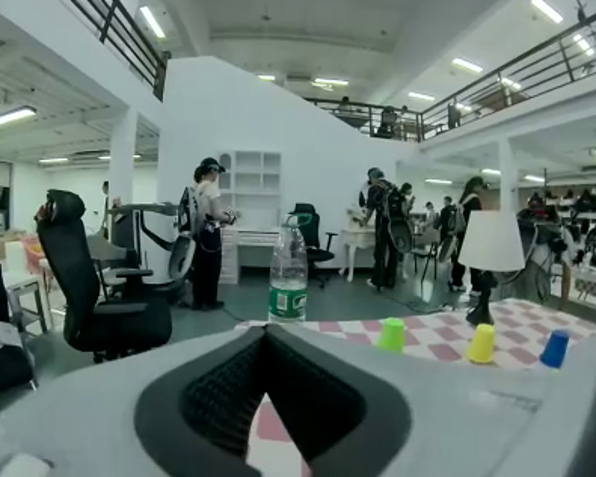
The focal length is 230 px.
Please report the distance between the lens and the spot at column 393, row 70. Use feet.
19.2ft
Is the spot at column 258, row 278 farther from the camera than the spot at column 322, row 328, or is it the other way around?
the spot at column 258, row 278
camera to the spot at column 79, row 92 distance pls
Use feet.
6.0ft
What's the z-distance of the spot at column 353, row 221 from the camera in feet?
12.1ft
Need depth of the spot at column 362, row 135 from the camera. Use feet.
12.0ft
